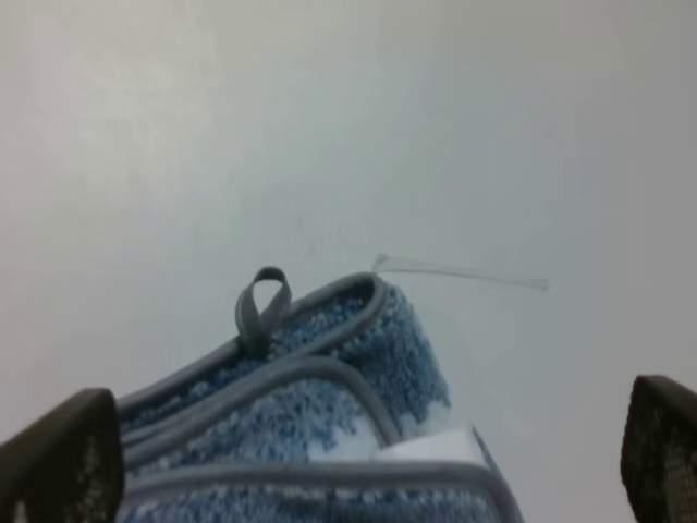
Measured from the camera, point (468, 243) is 25.5 centimetres away.
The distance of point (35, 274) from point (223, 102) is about 8.5 centimetres.
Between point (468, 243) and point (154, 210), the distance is 11.6 centimetres.
